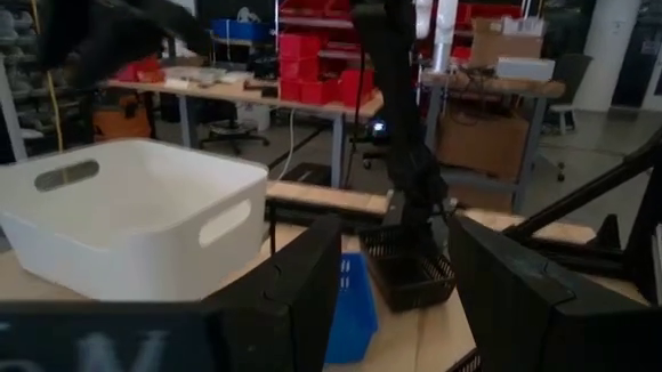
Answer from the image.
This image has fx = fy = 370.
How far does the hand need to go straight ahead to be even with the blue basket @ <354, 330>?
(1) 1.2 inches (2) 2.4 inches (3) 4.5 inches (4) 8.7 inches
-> (4)
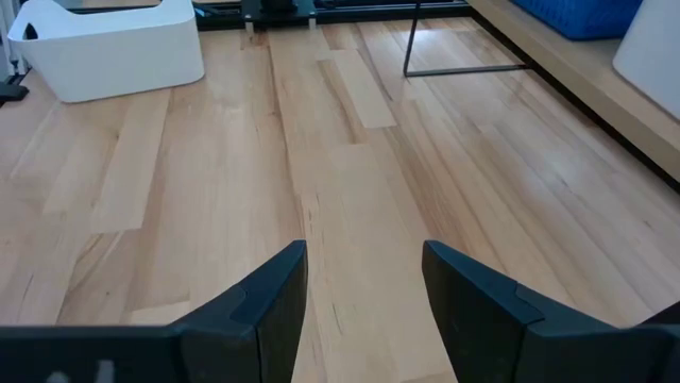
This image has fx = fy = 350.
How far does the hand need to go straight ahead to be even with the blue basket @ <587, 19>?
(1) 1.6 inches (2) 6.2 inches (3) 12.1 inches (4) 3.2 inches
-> (2)
